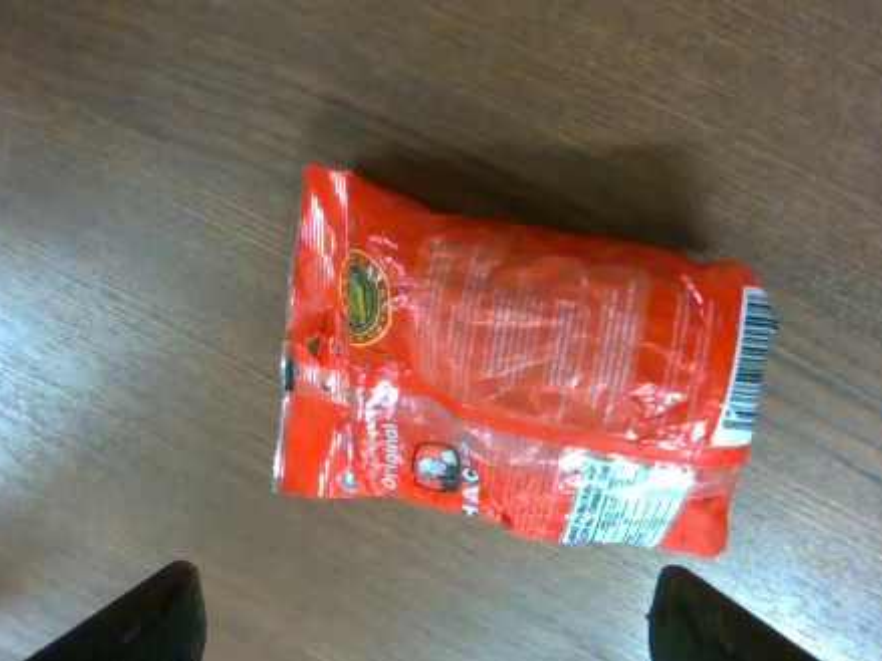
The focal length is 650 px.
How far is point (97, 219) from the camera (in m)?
0.24
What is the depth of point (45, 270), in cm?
24.8
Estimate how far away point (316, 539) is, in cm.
25.6
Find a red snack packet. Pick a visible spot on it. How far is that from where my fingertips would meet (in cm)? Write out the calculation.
Where the fingertips would meet: pixel (422, 598), depth ≈ 9.5 cm
Red snack packet: pixel (525, 362), depth ≈ 17.4 cm
Forward = object depth − fingertip depth = 17.4 − 9.5 = 7.9 cm
Right of the fingertips ≈ 2.7 cm
Down from the fingertips ≈ -3.4 cm
Distance = √(forward² + right² + down²) = √(7.9² + 2.7² + (-3.4)²) = 9.0 cm
